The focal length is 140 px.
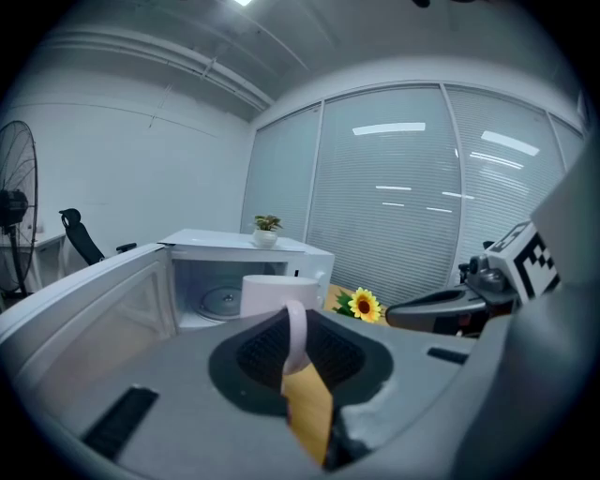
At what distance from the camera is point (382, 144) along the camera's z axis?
2.739 ft

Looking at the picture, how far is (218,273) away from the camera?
51.4cm

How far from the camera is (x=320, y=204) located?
45.71 inches

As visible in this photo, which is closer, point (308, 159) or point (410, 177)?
point (410, 177)

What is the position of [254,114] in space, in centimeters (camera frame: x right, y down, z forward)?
(-74.1, -208.0, 184.2)

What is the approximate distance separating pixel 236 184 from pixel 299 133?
3.581 ft

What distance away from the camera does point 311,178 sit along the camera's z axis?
120.8cm

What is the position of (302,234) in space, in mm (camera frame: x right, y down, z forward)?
(29, -43, 1268)

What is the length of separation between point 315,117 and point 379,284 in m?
1.639

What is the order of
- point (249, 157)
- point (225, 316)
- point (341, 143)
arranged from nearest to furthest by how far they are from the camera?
1. point (225, 316)
2. point (341, 143)
3. point (249, 157)

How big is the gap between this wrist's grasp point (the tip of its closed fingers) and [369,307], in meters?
0.316

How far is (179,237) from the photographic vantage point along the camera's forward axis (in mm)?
283

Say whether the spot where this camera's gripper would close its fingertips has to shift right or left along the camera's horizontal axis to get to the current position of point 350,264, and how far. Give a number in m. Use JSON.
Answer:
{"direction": "right", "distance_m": 0.366}

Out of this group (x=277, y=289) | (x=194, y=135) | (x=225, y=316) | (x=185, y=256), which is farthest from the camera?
(x=194, y=135)

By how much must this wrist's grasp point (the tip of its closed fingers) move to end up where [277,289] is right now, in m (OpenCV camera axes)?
(-0.027, -0.009, 0.011)

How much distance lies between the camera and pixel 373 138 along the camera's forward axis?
872mm

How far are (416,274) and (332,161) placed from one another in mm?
1051

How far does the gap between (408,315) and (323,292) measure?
32.4cm

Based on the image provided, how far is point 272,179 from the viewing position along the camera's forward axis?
1545 millimetres

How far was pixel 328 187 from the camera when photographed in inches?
43.73

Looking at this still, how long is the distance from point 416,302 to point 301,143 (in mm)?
1573

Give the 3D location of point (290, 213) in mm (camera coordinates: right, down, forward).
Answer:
(-88, -258, 1365)

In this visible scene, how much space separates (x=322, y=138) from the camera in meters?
1.144

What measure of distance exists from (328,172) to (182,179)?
1.664 meters

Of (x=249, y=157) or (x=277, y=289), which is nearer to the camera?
(x=277, y=289)

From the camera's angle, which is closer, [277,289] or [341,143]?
[277,289]

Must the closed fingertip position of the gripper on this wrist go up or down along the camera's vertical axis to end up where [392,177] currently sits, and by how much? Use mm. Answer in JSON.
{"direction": "up", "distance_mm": 475}
